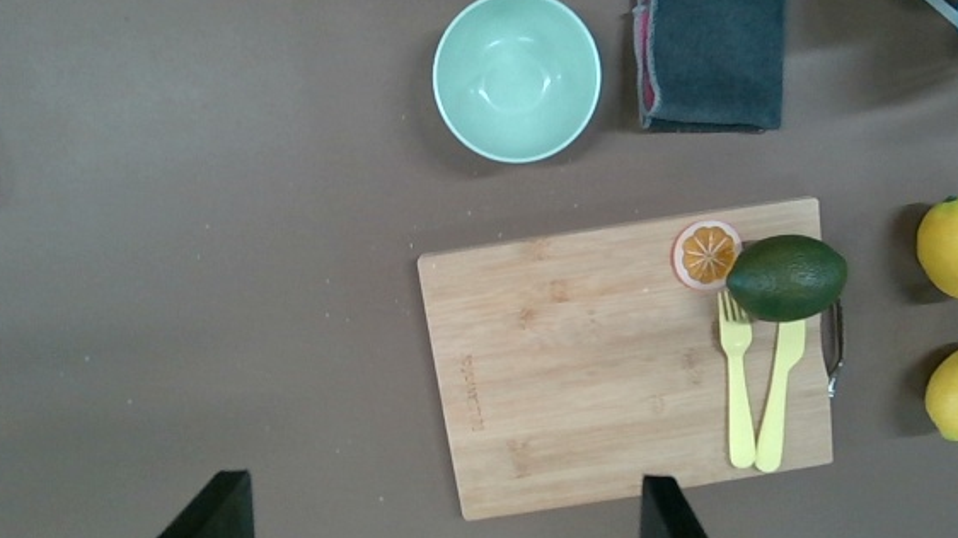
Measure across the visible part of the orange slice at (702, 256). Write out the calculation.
Actual size ≈ 5.6 cm
Edge pixels: (689, 284), (719, 221)
Size in pixels = √((719 − 689)² + (284 − 221)²) = 70 px
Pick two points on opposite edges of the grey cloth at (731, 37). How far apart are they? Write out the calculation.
Actual size ≈ 11.1 cm
Edge pixels: (644, 34), (784, 39)
Size in pixels = √((784 − 644)² + (39 − 34)²) = 140 px
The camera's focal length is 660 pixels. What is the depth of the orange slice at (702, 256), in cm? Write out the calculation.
Depth = focal length × actual size / size in pixels = 660 × 5.6 / 70 = 52.8 cm
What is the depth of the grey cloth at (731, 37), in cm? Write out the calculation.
Depth = focal length × actual size / size in pixels = 660 × 11.1 / 140 = 52.3 cm
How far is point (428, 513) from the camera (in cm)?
58.8
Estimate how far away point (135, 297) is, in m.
0.547
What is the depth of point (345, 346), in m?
0.558
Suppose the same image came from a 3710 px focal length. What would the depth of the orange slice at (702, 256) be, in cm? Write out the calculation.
Depth = focal length × actual size / size in pixels = 3710 × 5.6 / 70 = 296.8 cm
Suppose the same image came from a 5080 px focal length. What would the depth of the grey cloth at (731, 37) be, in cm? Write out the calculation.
Depth = focal length × actual size / size in pixels = 5080 × 11.1 / 140 = 402.8 cm
